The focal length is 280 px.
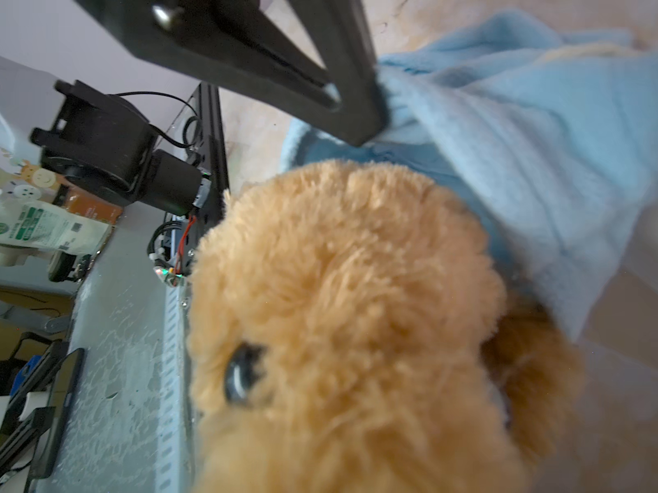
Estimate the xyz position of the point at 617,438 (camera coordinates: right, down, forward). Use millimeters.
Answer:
(100, 62, 96)

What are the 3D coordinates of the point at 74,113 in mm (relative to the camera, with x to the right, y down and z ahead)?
(-233, -115, 255)

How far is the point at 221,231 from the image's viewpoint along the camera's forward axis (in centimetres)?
7.9

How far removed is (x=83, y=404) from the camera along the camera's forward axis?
419mm

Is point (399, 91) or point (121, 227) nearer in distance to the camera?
point (399, 91)

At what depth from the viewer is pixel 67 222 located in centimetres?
61.6

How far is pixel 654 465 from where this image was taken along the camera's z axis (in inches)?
3.52

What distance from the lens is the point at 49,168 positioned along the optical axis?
26.2 centimetres

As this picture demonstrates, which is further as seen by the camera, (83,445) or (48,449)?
(48,449)

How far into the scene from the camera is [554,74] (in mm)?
74

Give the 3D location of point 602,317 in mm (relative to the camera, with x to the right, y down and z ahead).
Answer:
(105, 25, 104)

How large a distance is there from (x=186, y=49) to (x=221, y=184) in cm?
28.9

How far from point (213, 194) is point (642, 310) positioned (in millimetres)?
357

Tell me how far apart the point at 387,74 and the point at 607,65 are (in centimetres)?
5.5

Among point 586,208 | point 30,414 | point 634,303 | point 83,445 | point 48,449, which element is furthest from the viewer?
point 30,414

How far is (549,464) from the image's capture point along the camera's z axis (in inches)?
4.12

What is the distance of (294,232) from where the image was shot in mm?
64

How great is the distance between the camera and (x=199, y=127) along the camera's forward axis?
447 mm

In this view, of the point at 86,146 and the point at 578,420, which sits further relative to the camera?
the point at 86,146

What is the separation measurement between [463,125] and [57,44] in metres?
0.685

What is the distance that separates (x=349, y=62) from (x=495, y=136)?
0.042m

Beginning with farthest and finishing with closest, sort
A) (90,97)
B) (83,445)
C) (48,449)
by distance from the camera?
1. (48,449)
2. (83,445)
3. (90,97)

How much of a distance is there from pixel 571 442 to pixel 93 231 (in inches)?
32.57
